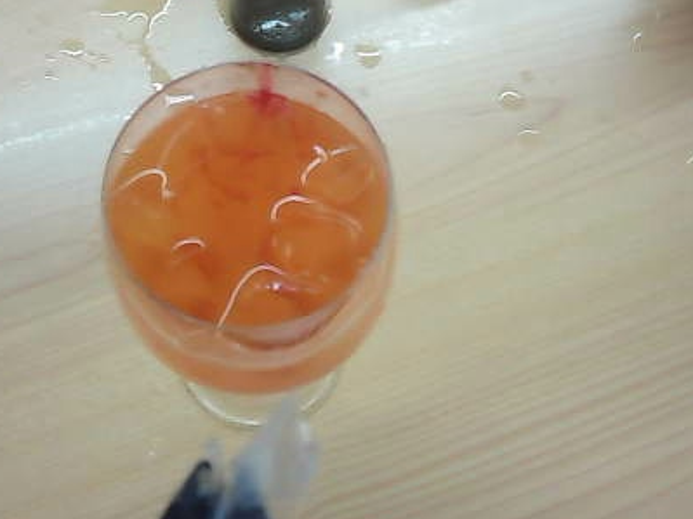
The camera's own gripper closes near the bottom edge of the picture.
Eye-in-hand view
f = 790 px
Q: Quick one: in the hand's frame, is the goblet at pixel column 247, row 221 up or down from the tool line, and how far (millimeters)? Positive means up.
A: -23
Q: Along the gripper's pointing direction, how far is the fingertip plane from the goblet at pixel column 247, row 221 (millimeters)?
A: 98
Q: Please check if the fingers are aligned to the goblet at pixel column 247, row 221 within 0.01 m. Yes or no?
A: No
